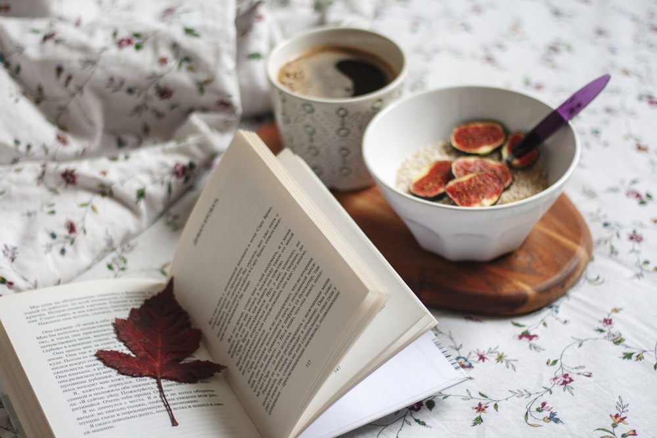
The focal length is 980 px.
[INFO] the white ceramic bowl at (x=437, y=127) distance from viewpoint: 68.1 cm
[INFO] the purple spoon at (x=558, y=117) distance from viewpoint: 62.9 cm
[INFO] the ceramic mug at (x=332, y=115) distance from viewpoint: 65.5 cm
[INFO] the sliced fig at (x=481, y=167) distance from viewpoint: 64.2 cm
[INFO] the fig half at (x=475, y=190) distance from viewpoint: 61.4 cm
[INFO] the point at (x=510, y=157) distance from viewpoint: 65.2 cm
